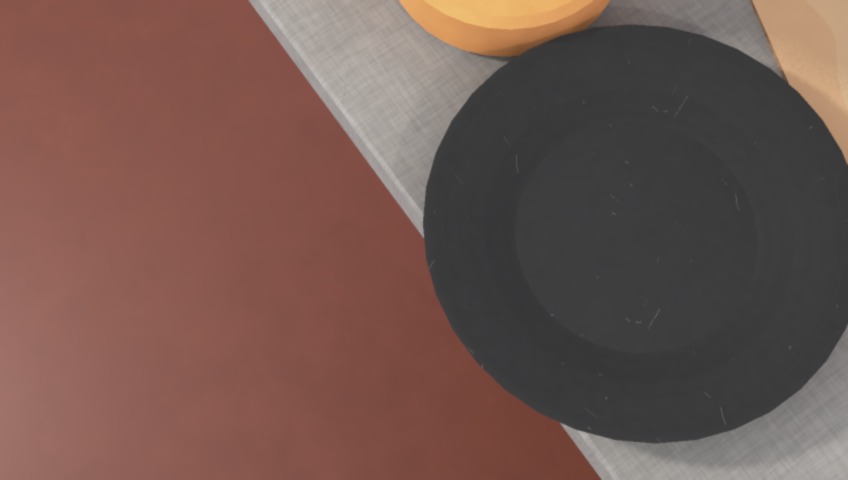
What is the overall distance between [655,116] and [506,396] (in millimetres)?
830

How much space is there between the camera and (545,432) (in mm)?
1318

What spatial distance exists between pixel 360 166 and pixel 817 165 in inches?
36.88

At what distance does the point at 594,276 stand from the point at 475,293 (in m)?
0.055

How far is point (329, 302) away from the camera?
4.479 ft

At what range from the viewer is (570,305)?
1.673 ft

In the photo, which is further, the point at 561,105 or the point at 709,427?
the point at 561,105

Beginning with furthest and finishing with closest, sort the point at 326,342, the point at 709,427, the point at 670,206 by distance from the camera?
the point at 326,342 → the point at 670,206 → the point at 709,427

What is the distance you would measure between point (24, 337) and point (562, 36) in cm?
99.9

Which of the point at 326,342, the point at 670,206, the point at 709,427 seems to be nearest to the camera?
the point at 709,427

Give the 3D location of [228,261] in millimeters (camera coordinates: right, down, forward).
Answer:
(-230, 25, 1381)

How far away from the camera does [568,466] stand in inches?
51.45

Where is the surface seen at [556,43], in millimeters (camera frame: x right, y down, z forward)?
(60, -88, 529)

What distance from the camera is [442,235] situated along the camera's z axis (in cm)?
50.4

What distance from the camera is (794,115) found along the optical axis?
1.705ft

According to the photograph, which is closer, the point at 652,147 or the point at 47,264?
the point at 652,147

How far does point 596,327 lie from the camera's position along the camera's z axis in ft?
1.663

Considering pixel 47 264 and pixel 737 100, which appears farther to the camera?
pixel 47 264

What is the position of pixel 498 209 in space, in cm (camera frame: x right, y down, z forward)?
(3.3, -1.4, 52.0)

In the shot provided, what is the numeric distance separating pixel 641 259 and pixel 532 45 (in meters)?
0.110

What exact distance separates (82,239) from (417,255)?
397 mm

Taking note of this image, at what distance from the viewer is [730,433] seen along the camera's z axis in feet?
1.630

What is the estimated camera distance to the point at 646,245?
518 millimetres
